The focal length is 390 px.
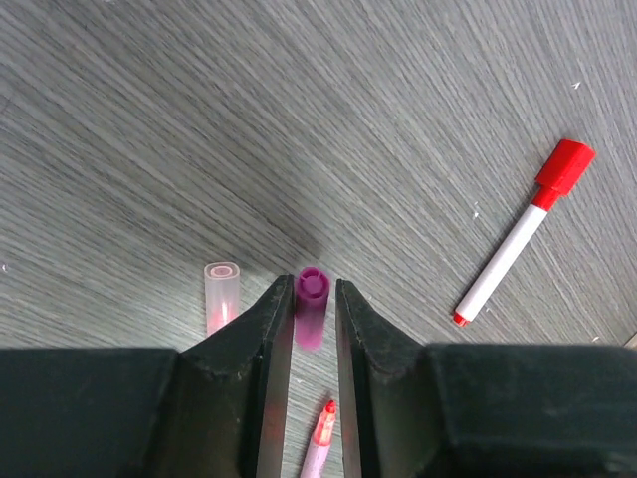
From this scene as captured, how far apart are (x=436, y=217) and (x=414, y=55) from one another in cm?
7.0

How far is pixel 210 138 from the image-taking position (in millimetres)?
127

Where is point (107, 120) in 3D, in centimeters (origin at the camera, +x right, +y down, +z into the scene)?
(-6.2, -3.5, 11.4)

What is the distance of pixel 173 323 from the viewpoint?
150 millimetres

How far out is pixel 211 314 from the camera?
0.483ft

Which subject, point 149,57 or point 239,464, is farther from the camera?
point 149,57

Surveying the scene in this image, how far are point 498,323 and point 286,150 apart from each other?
0.171 metres

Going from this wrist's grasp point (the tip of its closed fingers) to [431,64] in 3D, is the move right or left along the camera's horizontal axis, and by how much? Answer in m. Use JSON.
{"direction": "right", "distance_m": 0.044}

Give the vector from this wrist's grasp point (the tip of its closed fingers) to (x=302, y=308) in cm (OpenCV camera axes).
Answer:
(-0.4, 0.7, -0.9)

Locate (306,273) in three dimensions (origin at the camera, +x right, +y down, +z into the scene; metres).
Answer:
(-0.005, 0.012, 0.140)

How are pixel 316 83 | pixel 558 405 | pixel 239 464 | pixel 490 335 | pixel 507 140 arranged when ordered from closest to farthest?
pixel 558 405 → pixel 239 464 → pixel 316 83 → pixel 507 140 → pixel 490 335

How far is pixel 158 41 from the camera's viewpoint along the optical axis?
0.362ft

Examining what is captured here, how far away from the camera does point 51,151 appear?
0.112 m

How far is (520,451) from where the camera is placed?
2.9 centimetres

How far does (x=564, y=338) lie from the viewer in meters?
0.268

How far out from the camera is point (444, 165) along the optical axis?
0.166 m

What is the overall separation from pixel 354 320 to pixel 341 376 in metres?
0.030

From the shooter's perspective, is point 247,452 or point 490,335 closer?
point 247,452

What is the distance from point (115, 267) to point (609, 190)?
251 mm

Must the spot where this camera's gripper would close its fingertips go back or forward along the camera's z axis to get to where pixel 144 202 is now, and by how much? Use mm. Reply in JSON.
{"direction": "back", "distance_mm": 22}

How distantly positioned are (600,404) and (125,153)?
0.127 m

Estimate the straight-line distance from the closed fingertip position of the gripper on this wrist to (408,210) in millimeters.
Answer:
55

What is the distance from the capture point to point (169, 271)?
14.1 cm

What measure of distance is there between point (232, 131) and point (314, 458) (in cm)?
17.3

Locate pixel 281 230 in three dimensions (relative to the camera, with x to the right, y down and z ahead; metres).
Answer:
(-0.014, -0.004, 0.150)

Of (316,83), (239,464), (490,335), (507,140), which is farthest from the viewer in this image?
(490,335)

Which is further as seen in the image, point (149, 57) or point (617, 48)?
point (617, 48)
